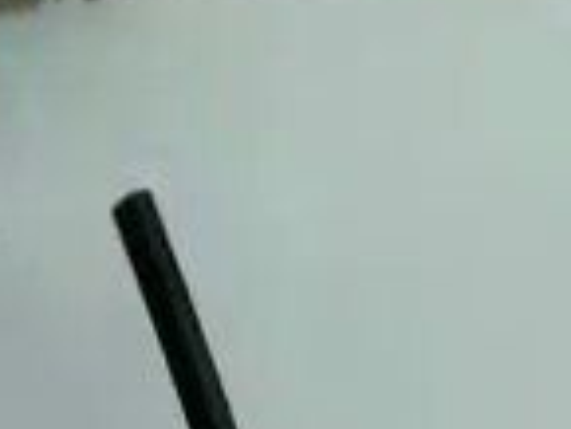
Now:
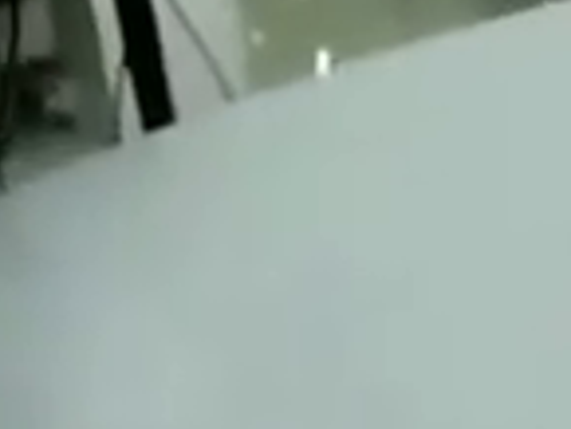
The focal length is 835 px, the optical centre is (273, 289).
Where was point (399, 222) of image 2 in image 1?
[307, 110]
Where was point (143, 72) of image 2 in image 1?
out of view
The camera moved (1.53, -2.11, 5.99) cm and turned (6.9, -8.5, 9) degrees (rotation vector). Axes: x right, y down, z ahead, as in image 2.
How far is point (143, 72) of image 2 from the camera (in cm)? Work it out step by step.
Same point in image 1: out of view, so can't triangulate
Estimated depth ≈ 72.3 cm
